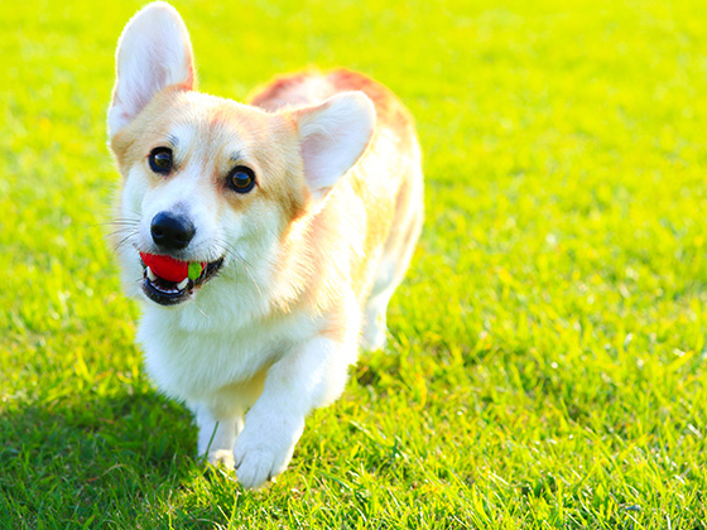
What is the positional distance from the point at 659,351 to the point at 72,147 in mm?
4805

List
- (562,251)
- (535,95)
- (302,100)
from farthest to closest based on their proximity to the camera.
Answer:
(535,95) > (562,251) > (302,100)

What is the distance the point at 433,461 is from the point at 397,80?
6.51 m

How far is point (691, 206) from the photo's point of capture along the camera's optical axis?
592 cm

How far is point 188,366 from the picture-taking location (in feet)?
10.7

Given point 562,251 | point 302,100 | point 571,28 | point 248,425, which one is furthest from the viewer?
point 571,28

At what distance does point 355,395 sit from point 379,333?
21.5 inches

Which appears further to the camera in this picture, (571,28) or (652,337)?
(571,28)

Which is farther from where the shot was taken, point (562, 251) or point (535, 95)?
point (535, 95)

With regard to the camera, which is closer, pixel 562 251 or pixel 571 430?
pixel 571 430

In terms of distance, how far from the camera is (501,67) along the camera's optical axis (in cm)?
965

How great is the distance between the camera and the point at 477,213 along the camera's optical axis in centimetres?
594

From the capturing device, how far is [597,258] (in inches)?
205

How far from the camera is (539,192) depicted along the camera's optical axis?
20.7ft

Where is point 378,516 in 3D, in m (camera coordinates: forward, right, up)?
(2.95, 0.09, -0.91)

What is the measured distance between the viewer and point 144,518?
2.90 metres

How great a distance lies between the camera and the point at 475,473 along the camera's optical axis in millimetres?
3240

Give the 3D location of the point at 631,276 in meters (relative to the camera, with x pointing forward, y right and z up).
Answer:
(5.01, 1.70, -0.07)

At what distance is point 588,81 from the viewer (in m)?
9.15

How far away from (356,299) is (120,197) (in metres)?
1.11

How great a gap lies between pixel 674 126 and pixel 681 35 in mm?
3973

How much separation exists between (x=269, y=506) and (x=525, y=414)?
4.22ft

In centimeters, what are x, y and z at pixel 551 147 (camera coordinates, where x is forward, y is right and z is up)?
(729, 176, 105)
